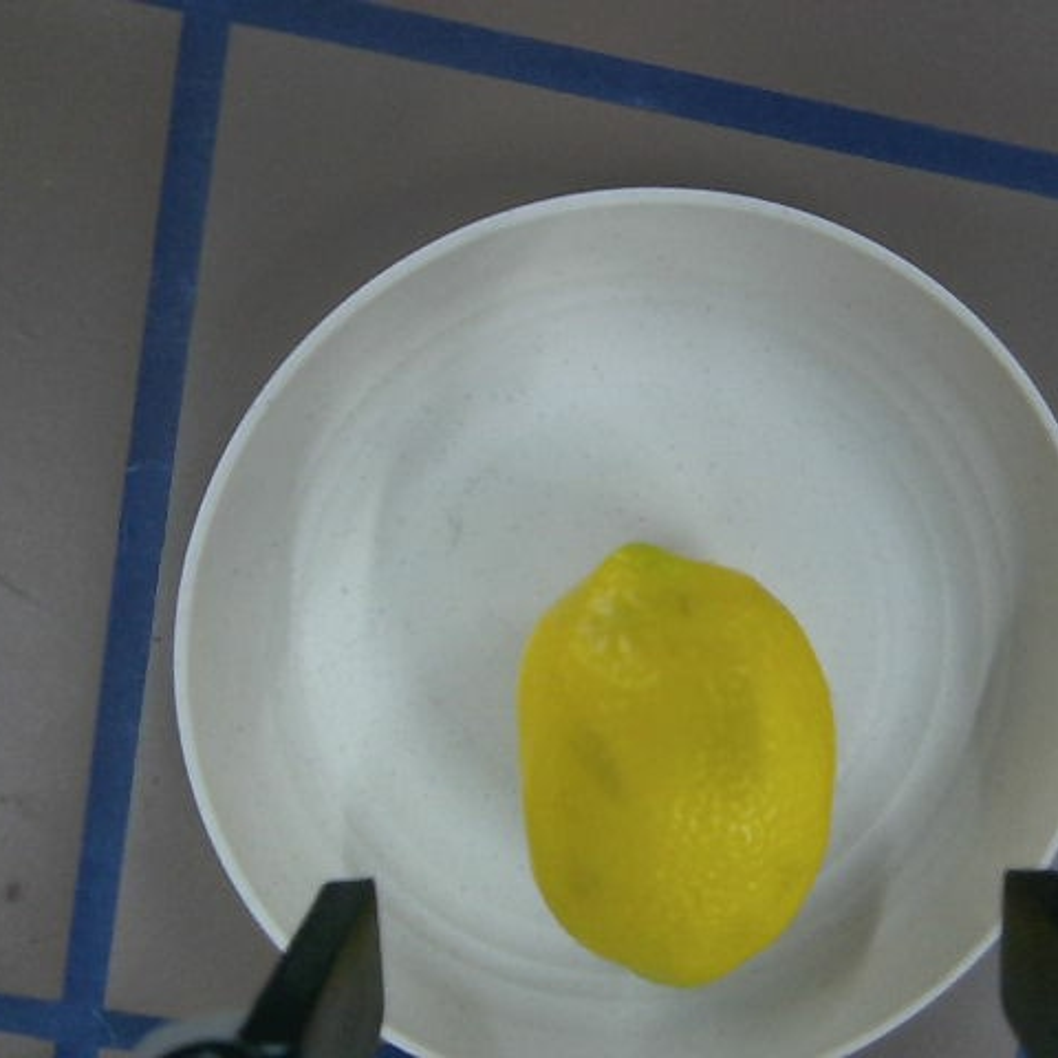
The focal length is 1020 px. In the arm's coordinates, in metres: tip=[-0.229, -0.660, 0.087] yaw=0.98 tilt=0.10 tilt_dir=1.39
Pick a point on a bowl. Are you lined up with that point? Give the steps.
Bowl: pixel (715, 375)
Spot straight below the gripper: (669, 860)
Offset right in the picture ~ 0.020 m
Offset up in the picture ~ 0.088 m
Picture right, in the arm's axes = (cos(yaw), sin(yaw)) = (cos(0.98), sin(0.98)) = (0.557, 0.830)
Picture up, in the arm's axes = (-sin(yaw), cos(yaw)) = (-0.830, 0.557)
Move = offset right * picture right + offset up * picture up = 0.020 * (0.557, 0.830) + 0.088 * (-0.830, 0.557) = (-0.062, 0.066) m
New position = tip + move = (-0.229, -0.660) + (-0.062, 0.066) = (-0.291, -0.594) m
Distance to move = sqrt((-0.062)**2 + 0.066**2) = 0.091 m
Lined up (within 0.02 m)? 0.091 >= 0.02, so no
